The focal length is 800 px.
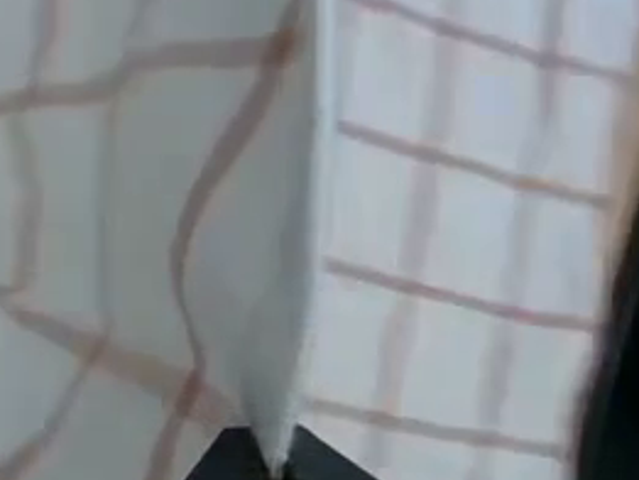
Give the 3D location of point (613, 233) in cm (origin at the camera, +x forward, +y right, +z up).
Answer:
(44.6, 14.8, 0.1)

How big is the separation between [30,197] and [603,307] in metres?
0.296

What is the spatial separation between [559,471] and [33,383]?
27.3cm

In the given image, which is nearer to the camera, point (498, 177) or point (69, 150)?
point (69, 150)

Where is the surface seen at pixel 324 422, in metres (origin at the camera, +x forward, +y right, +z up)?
(0.368, 0.001, -0.085)

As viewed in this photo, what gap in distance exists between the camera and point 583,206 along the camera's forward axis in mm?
439

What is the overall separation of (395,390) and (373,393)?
0.038 ft

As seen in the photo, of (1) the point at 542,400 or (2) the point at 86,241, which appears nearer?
(2) the point at 86,241

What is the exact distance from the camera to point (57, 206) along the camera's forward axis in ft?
1.000

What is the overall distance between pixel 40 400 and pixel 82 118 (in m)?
0.113

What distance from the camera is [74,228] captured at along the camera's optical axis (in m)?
0.301

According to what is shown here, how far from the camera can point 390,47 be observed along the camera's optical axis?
39.8 cm

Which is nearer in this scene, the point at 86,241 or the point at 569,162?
the point at 86,241

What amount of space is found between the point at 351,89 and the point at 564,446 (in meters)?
0.211

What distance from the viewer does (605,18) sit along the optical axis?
45.3 cm

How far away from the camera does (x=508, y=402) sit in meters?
0.412

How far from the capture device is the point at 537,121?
431mm

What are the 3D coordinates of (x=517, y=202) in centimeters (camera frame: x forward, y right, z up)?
(42.2, 9.5, 1.7)

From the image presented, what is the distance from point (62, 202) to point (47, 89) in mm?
48

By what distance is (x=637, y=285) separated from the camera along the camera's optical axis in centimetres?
45.2

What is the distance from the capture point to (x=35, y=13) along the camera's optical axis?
12.70 inches
